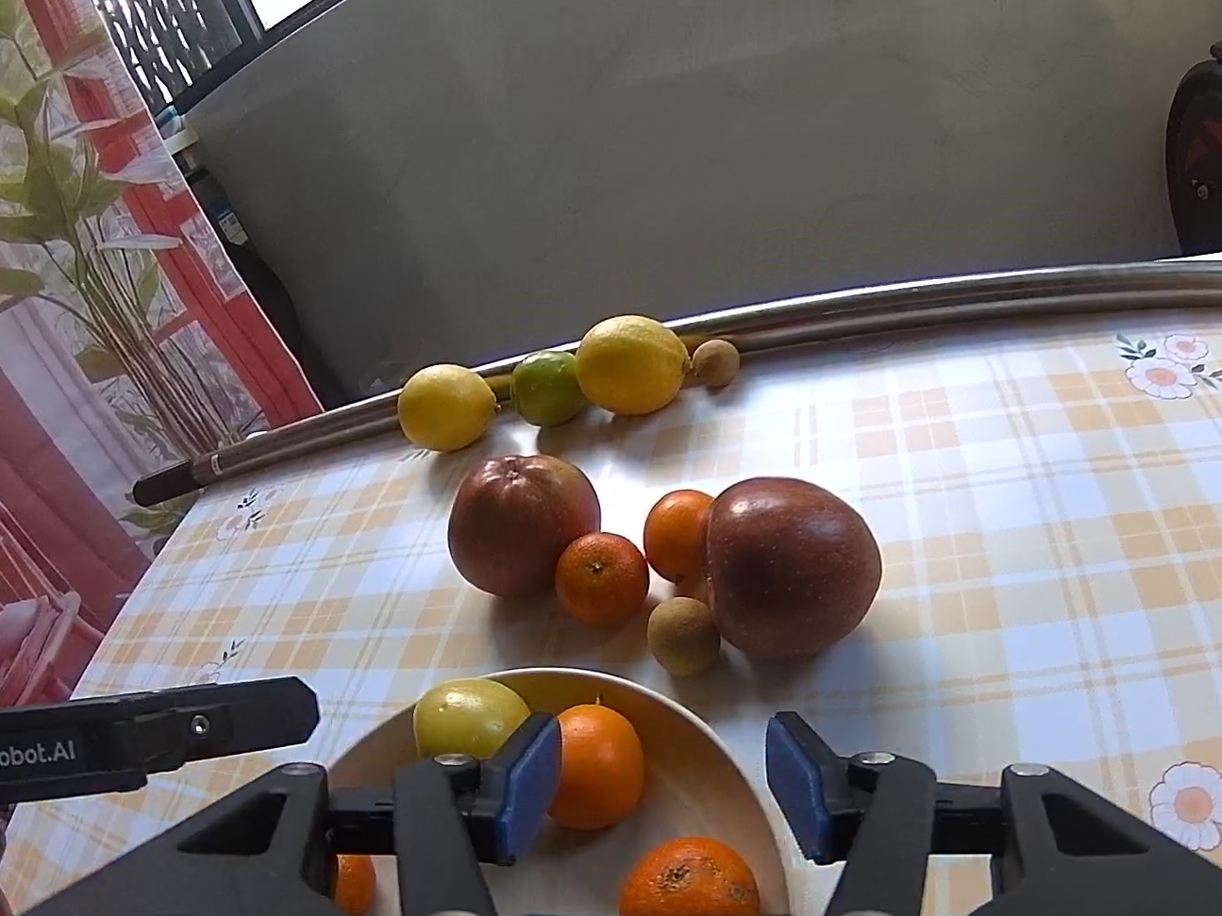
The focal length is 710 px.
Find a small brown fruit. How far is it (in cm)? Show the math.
Location: (681, 631)
Opposite edges: (668, 599), (696, 674)
Size in pixels = √((696 − 668)² + (674 − 599)²) = 80 px
Real size ≈ 2.9 cm
Distance from the camera = focal length × real size ÷ size in pixels = 710 × 2.9 ÷ 80 = 25.7 cm
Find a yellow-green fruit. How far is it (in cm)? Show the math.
Location: (628, 363)
Opposite edges: (578, 346), (681, 384)
Size in pixels = √((681 − 578)² + (384 − 346)²) = 110 px
Real size ≈ 6.1 cm
Distance from the camera = focal length × real size ÷ size in pixels = 710 × 6.1 ÷ 110 = 39.4 cm
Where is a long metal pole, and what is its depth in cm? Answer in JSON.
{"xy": [1180, 282], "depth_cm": 30.9}
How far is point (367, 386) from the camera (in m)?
1.658
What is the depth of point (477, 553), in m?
0.295
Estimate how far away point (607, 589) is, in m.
0.275
